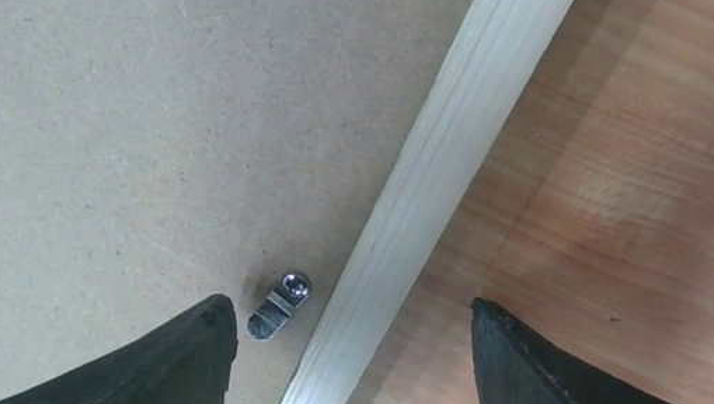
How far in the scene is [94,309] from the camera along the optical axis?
178 millimetres

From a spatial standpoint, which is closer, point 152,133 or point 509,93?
point 509,93

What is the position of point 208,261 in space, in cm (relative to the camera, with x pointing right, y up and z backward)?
(-3.9, -1.6, -16.0)

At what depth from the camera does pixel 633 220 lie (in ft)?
0.421

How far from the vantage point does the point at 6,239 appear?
0.177 metres

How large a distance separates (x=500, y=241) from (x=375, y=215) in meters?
0.031

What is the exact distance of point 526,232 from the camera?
0.137 m

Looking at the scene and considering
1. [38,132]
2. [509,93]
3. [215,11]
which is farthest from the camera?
[38,132]

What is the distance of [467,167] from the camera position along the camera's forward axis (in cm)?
11.7

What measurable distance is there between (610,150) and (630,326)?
4.3 centimetres

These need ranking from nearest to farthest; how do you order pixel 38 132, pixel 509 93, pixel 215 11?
pixel 509 93
pixel 215 11
pixel 38 132

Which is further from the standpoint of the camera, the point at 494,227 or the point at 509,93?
the point at 494,227

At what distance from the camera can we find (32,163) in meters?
0.164

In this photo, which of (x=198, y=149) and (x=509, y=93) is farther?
(x=198, y=149)

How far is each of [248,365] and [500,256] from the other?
79mm

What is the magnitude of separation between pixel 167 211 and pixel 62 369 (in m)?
0.076

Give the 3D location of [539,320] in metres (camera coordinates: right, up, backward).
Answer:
(0.045, -0.029, -0.144)

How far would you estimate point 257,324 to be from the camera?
0.160 meters

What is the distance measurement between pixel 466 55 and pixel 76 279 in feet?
0.426

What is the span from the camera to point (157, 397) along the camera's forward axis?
9.5 cm

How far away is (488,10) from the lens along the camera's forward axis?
0.106m

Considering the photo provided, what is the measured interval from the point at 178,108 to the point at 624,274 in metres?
0.111

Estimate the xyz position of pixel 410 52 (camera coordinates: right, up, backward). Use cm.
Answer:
(1.1, 3.1, -12.5)
